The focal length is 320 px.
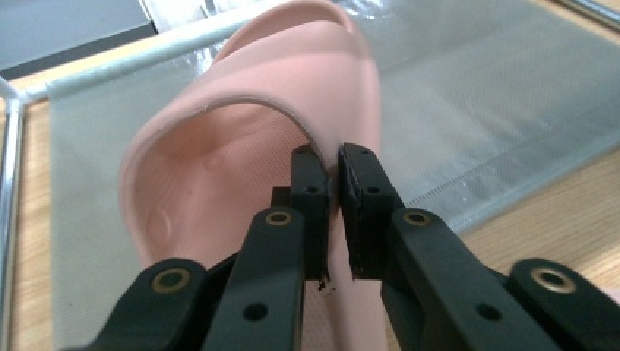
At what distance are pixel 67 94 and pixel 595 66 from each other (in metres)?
0.42

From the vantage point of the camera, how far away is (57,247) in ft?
0.61

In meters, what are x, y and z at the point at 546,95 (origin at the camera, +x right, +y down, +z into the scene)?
(0.170, -0.058, 0.227)

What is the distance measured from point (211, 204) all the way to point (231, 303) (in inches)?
4.87

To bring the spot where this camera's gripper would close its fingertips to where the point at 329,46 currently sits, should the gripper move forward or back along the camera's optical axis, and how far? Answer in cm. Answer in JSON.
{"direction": "forward", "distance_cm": 4.4}

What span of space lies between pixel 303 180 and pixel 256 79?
0.131 ft

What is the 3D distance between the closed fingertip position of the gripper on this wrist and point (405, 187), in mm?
94

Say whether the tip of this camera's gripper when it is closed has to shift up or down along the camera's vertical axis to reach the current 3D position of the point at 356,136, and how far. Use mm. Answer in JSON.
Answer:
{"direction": "up", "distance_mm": 19}

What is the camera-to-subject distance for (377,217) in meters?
0.08

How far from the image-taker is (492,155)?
201 millimetres

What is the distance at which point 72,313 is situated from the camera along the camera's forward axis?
16.3 centimetres

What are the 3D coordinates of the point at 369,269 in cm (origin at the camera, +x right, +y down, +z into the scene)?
(1.6, 2.5, 8.4)

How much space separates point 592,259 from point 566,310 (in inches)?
6.10

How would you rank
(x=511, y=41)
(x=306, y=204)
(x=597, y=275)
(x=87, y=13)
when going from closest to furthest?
(x=306, y=204) < (x=597, y=275) < (x=511, y=41) < (x=87, y=13)

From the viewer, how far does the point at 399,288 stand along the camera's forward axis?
0.236ft

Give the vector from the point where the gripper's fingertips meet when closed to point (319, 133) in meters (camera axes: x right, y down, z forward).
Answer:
(-0.007, -0.016, -0.008)

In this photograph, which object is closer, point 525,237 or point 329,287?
point 329,287

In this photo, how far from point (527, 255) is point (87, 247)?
0.806 feet

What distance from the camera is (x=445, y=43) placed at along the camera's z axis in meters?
0.27

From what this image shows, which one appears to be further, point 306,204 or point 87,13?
point 87,13

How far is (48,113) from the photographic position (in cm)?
24.9

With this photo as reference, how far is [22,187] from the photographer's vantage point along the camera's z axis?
0.690ft

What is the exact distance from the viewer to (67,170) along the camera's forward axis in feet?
0.71

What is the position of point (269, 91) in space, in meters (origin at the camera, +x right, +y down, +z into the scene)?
(-0.013, -0.026, 0.099)

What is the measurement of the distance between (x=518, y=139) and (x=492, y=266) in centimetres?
9.3

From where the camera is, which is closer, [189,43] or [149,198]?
[149,198]

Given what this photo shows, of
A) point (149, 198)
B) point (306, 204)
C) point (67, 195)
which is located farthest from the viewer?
point (67, 195)
